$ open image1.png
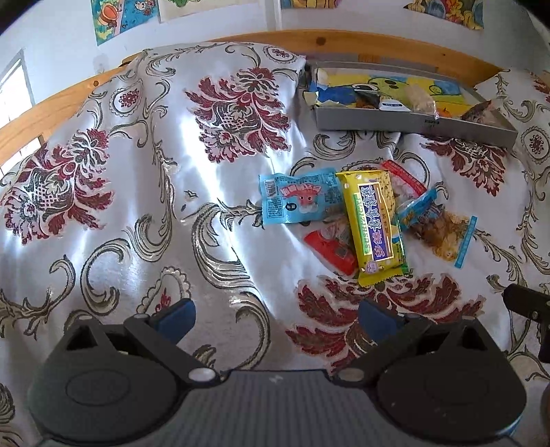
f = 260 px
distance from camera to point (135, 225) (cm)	23
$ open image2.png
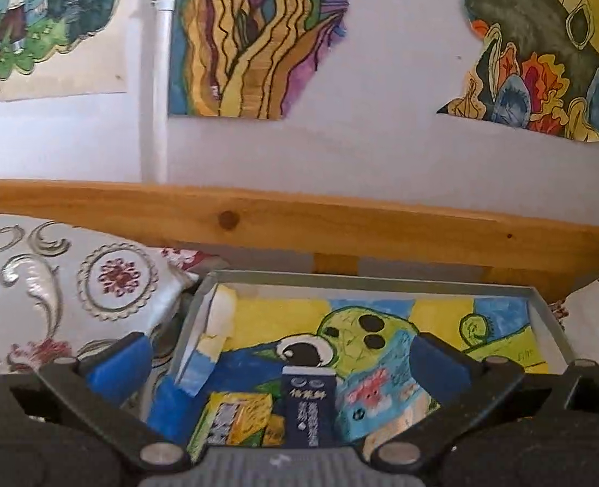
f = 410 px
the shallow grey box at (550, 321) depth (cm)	35
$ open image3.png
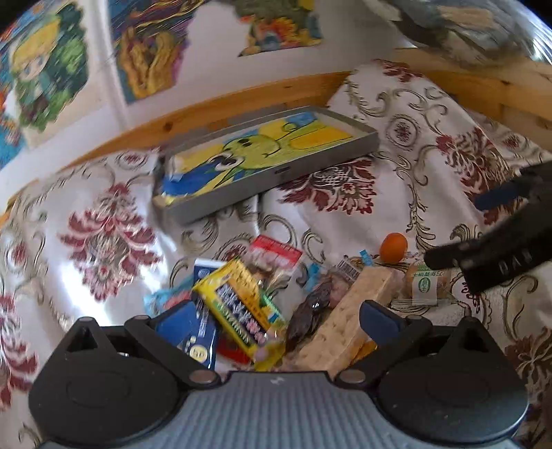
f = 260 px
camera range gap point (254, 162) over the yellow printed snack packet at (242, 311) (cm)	21
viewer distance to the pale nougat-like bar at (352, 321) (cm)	20
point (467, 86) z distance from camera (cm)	39
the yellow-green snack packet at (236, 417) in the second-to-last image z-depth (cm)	28
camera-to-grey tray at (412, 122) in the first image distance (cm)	29
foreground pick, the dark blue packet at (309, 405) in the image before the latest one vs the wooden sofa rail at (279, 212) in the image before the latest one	dark blue packet
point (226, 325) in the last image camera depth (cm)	23
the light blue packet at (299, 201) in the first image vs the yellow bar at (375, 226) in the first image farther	light blue packet
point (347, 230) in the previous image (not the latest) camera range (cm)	39
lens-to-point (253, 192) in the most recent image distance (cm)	36
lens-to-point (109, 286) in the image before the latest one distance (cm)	30
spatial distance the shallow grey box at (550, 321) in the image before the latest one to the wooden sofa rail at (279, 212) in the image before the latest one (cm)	30
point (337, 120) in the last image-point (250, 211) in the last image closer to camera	point (250, 211) in the last image
